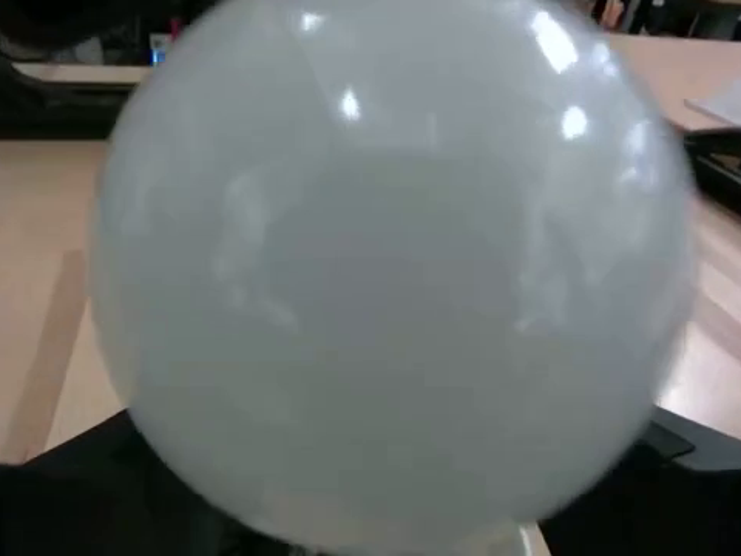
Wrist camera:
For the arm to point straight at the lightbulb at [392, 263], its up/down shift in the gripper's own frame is 3.9 centimeters up.
